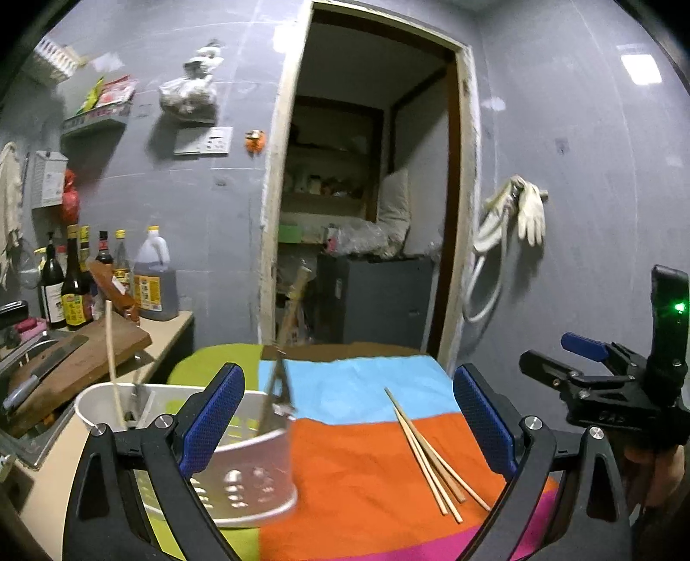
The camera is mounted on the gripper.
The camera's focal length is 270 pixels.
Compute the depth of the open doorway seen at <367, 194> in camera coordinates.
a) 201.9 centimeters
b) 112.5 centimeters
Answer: a
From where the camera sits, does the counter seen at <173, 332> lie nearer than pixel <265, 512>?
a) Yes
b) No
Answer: b
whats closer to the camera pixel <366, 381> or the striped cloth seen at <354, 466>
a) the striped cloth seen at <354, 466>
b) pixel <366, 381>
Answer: a
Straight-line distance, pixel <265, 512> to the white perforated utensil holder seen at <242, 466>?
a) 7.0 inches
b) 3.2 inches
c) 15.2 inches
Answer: b
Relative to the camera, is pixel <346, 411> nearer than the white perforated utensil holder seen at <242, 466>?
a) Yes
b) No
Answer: b
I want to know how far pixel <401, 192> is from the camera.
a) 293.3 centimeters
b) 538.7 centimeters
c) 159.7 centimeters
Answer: c
